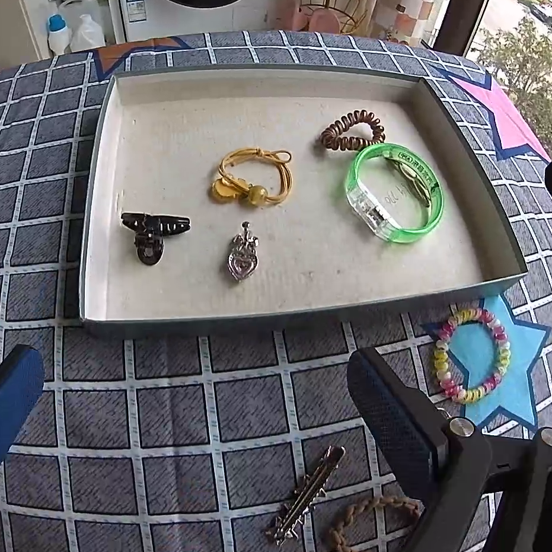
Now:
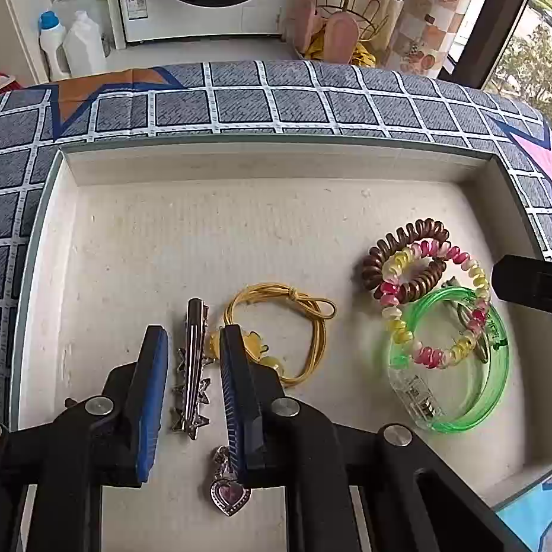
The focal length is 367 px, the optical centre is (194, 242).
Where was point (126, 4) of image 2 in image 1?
[126, 8]
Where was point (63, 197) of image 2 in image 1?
[114, 107]
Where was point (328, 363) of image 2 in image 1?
[302, 193]
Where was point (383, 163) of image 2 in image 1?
[333, 84]
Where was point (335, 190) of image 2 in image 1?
[300, 102]
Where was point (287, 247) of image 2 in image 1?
[268, 131]
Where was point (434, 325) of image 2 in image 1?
[380, 178]
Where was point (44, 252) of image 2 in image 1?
[106, 131]
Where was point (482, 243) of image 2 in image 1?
[417, 137]
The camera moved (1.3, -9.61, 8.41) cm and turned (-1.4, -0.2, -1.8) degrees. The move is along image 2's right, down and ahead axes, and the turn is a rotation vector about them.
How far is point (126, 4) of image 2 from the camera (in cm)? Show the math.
In image 1: (126, 8)
Lens distortion: too large to triangulate
Estimated depth ≈ 104.4 cm
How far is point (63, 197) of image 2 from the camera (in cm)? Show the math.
In image 1: (114, 107)
Lens distortion: too large to triangulate
Estimated depth ≈ 19.6 cm
